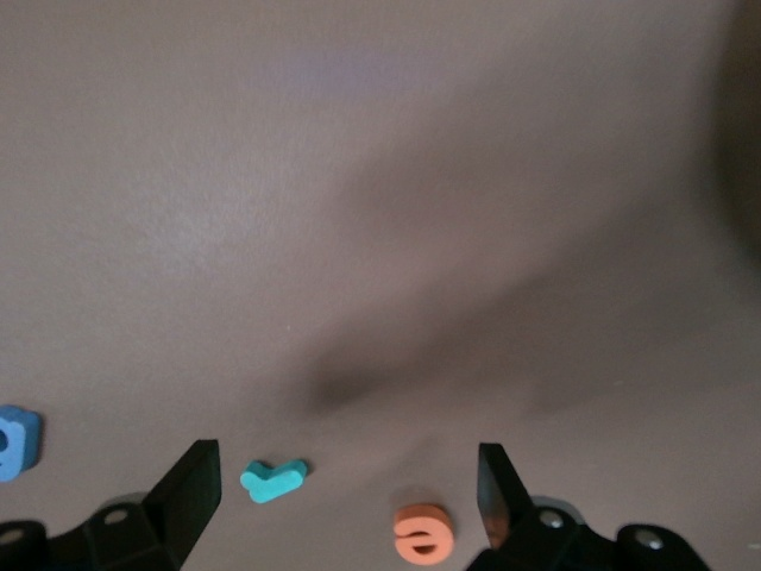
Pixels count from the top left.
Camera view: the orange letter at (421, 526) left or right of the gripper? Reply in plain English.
In this image, the orange letter at (421, 526) sits on the gripper's right.
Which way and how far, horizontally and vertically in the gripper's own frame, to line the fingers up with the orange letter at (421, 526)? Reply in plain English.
Aligning the claw with the orange letter at (421, 526) in the tool frame takes 2.7 centimetres right and 4.6 centimetres down.
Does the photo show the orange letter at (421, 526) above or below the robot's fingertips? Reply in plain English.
The orange letter at (421, 526) appears below the robot's fingertips in the photo.
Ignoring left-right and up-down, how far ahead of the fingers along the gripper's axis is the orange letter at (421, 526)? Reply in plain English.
Measured along the approach axis, the fingertips are short of the orange letter at (421, 526) by 2.6 centimetres.
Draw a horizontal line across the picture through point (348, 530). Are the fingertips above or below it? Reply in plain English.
The fingertips appear above point (348, 530) in the picture.
